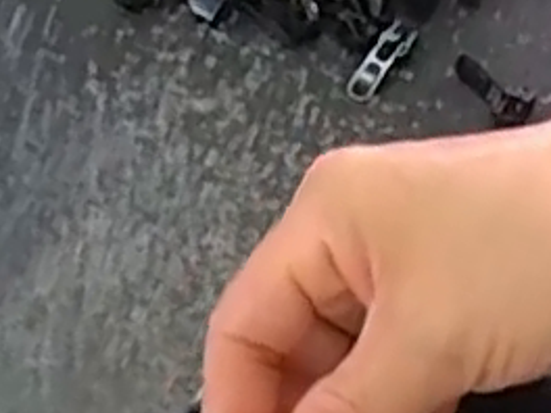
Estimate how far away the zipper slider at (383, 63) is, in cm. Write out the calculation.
Edge pixels: (408, 24), (354, 100)
Actual span ≈ 2.8 cm
Apparent span = √((408 - 354)² + (100 - 24)²) = 93 px
Focal length ≈ 1170 px
Depth = focal length · actual span / apparent span = 1170 · 2.8 / 93 = 35.2 cm
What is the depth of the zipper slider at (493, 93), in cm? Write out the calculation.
Edge pixels: (454, 67), (532, 115)
Actual span ≈ 2.7 cm
Apparent span = √((532 - 454)² + (115 - 67)²) = 92 px
Depth = focal length · actual span / apparent span = 1170 · 2.7 / 92 = 34.3 cm
